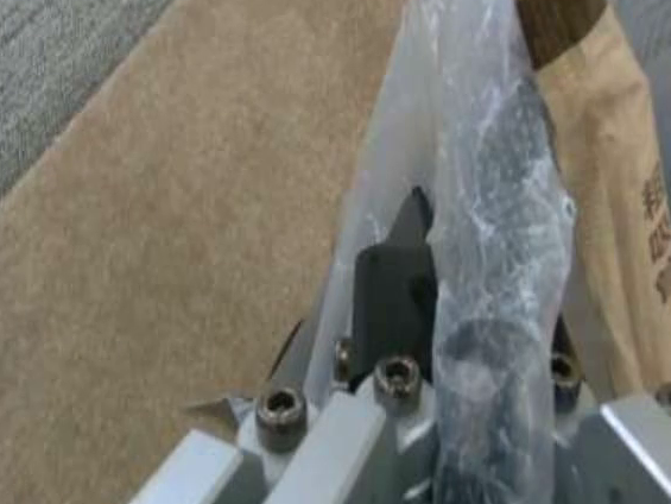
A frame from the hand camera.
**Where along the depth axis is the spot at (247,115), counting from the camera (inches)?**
Maybe 22.4 in.

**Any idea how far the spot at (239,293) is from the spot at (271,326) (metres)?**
My estimate is 0.035 m.

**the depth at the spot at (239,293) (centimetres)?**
Looks like 48.8 cm.

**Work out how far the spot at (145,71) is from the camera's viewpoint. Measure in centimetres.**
It's roughly 57.4 cm from the lens.

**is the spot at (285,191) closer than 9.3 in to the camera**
No

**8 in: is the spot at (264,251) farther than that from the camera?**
Yes

